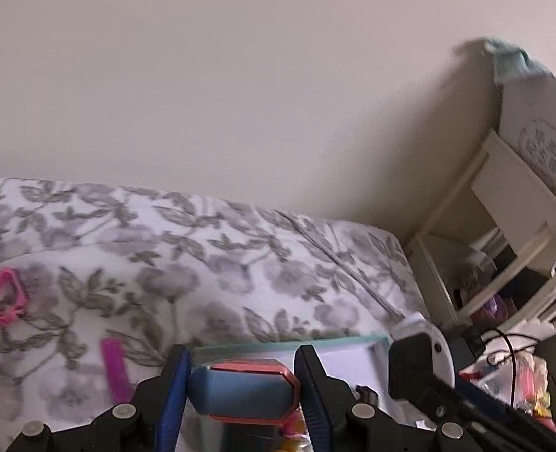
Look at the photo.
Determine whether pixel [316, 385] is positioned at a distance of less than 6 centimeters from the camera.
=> No.
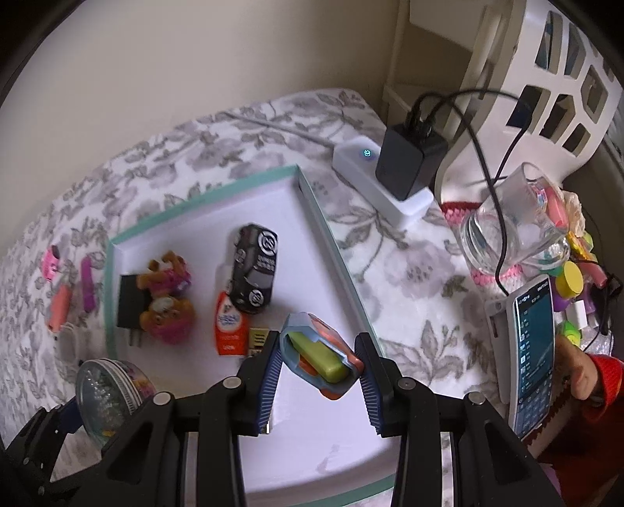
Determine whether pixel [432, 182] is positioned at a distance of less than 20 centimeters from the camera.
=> No.
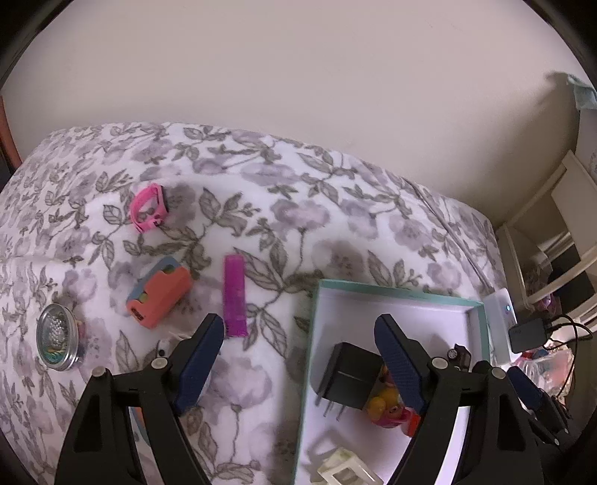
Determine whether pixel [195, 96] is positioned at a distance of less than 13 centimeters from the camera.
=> No.
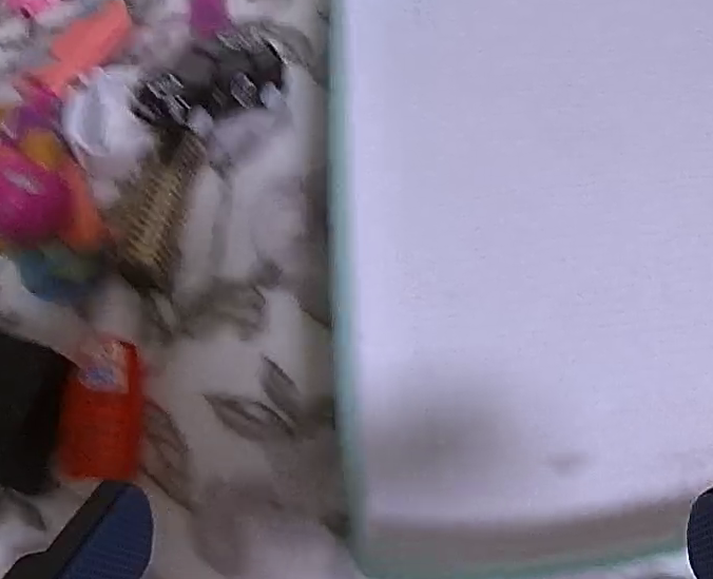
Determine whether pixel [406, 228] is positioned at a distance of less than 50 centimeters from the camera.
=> Yes.
